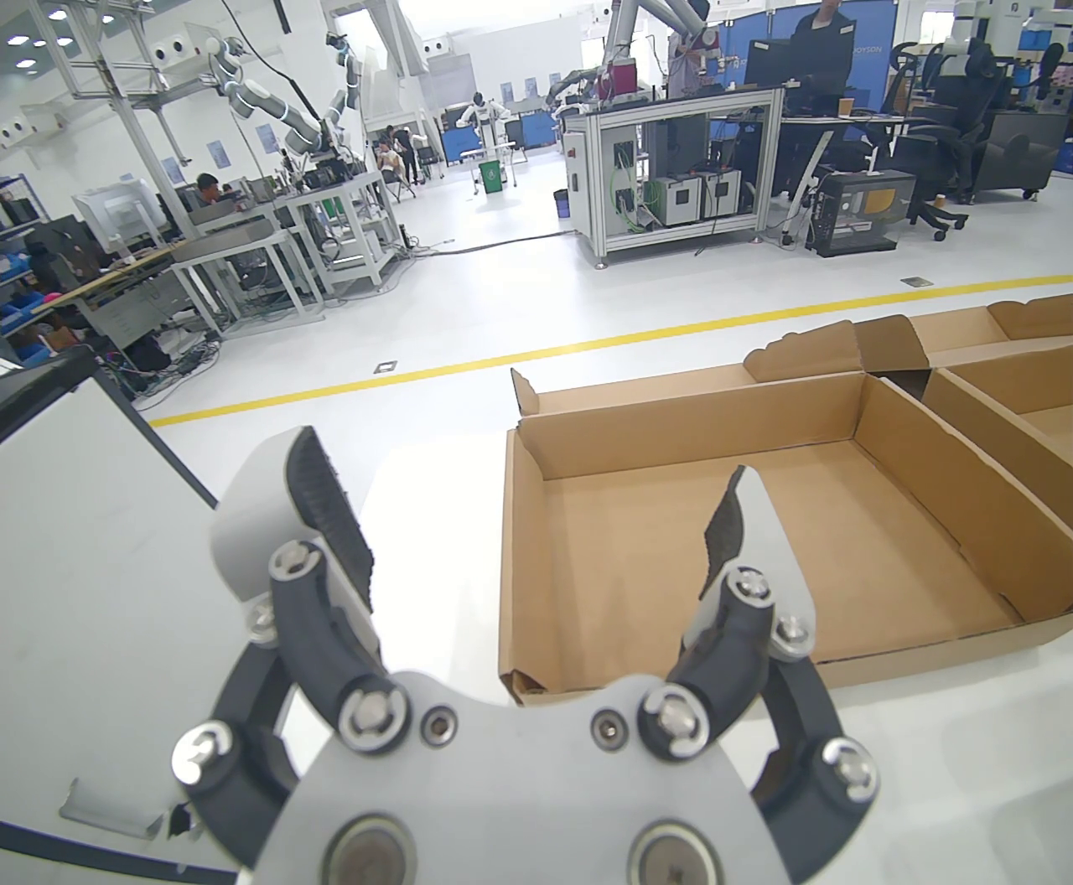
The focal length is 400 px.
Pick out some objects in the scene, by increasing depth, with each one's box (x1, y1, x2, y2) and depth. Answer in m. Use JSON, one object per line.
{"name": "open cardboard box", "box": [500, 372, 1073, 702], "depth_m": 0.266}
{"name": "black computer monitor", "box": [786, 28, 854, 116], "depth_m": 2.093}
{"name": "black computer monitor", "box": [744, 39, 790, 87], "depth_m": 2.397}
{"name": "black office chair", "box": [821, 43, 919, 173], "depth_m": 2.406}
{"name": "black office chair", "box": [877, 124, 969, 241], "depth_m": 2.424}
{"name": "blue partition panel", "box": [715, 12, 769, 87], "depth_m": 2.708}
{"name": "green trash bin", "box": [479, 159, 503, 194], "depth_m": 5.534}
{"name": "blue partition panel", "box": [521, 111, 557, 148], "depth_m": 5.606}
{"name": "blue partition panel", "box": [442, 127, 481, 163], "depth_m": 5.772}

